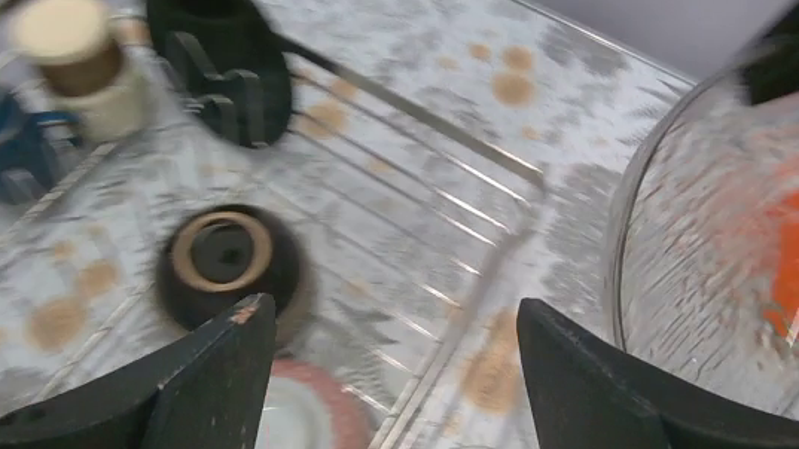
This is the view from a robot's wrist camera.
**Question:** In terms of the image's left and right, which way does the rack @ (409,211) go to reach the black plate @ (192,0)?
**Answer:** left

**Question:** Is the gripper's fingertip position past the rack @ (409,211) after moving 0.54 m forward? Yes or no?
**Answer:** Yes

**Question:** From the black plate @ (192,0), is the rack @ (409,211) down or up in the frame?
**Answer:** down

